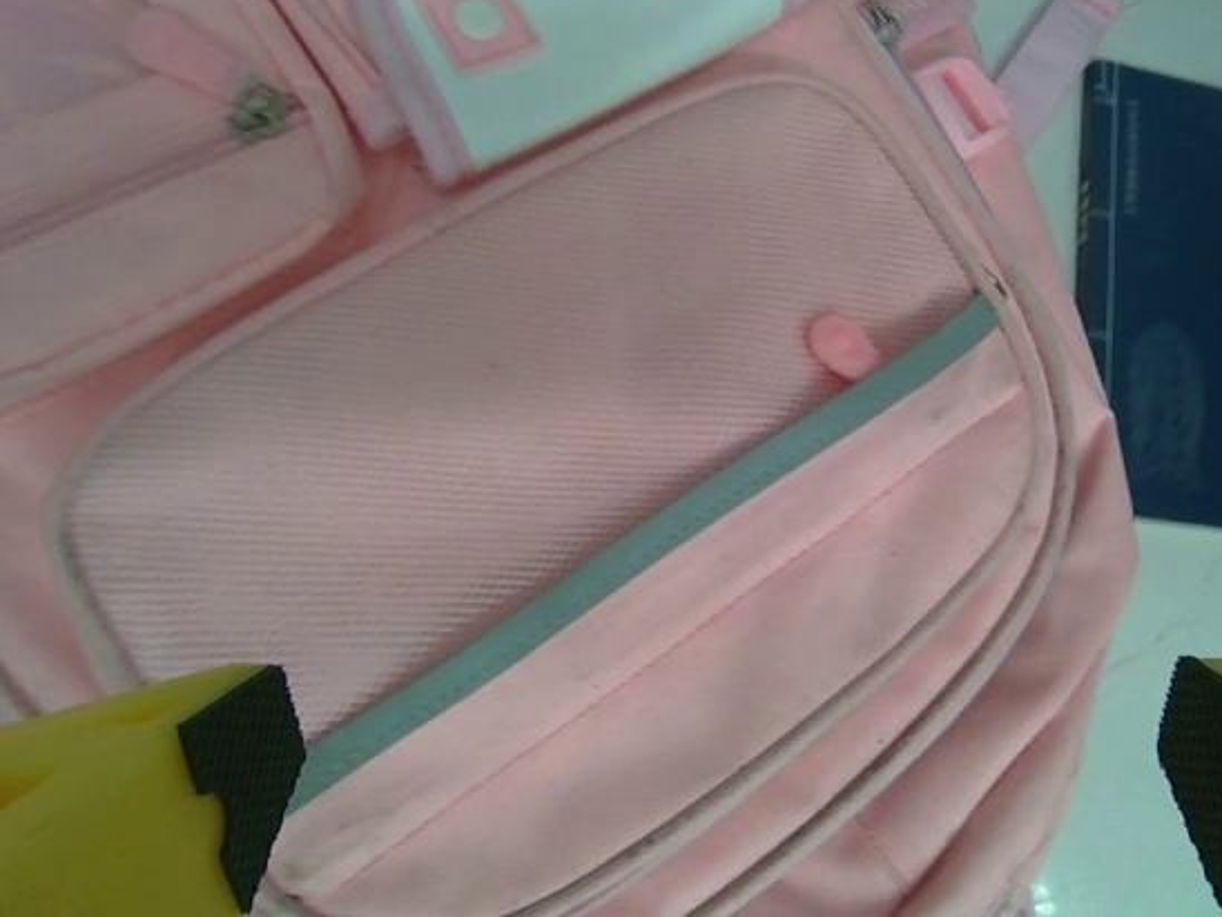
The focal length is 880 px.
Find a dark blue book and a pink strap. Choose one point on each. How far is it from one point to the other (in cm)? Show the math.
Dark blue book: at (1220, 280), depth ≈ 35.8 cm
Pink strap: at (1053, 56), depth ≈ 36.1 cm
Offset in the image plane ≈ 11.5 cm
Depth offset = 36.1 - 35.8 = 0.3 cm
Distance = √(offset in the image plane² + depth offset²) = √(11.5² + 0.3²) = 11.5 cm
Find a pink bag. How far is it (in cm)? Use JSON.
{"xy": [621, 413], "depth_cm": 22.5}
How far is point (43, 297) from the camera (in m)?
0.194
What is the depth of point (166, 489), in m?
0.196
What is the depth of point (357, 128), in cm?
23.3
